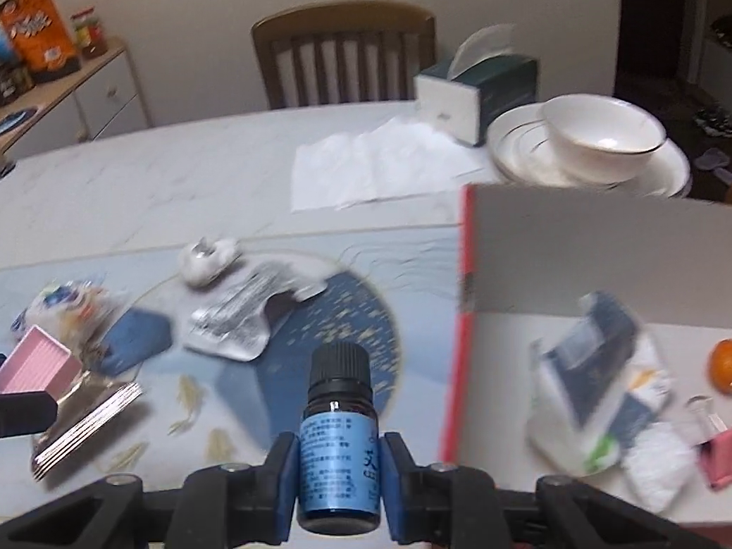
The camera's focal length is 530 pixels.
How much jaw opening does the small dark bottle require (cm)? Format: JSON
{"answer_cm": 2.1}
Which sits closer to the camera, the bowl near (x=592, y=132) or the tissue box near (x=459, y=106), in this frame? Format: JSON
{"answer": "bowl"}
From where this photo was taken, how far away is the small dark bottle (cm)? Format: JSON
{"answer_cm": 12.8}
Estimate the distance that separates the bowl near (x=592, y=132) and the tissue box near (x=459, y=106). (in cm) Format: JSON
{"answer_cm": 16.0}
